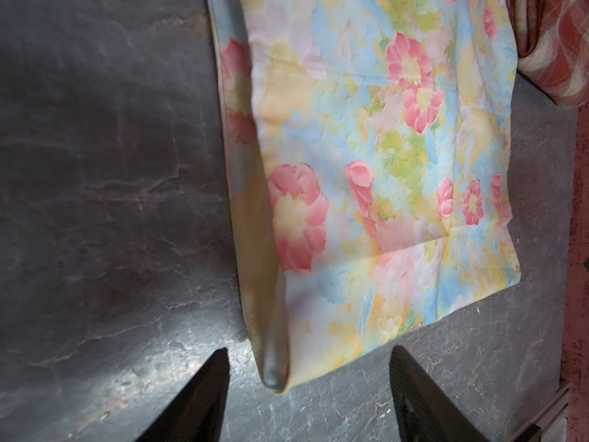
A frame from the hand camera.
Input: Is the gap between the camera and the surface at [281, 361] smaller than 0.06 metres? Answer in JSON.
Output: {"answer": false}
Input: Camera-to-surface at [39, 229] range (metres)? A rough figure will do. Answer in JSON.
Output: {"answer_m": 0.11}
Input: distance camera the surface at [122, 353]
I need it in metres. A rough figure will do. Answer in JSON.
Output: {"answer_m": 0.12}
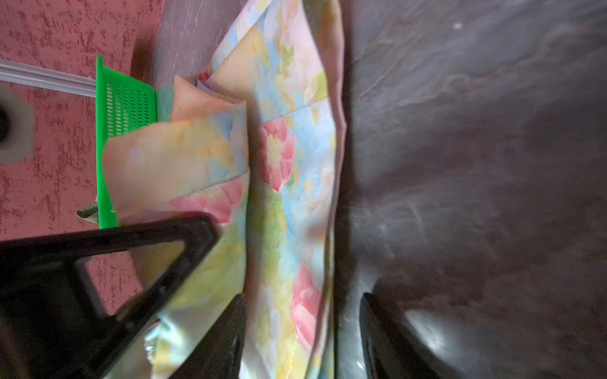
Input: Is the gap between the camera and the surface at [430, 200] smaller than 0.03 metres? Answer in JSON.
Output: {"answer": false}
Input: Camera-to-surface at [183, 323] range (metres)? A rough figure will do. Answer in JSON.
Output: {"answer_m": 0.11}
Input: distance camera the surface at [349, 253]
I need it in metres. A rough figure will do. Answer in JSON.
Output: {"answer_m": 0.10}
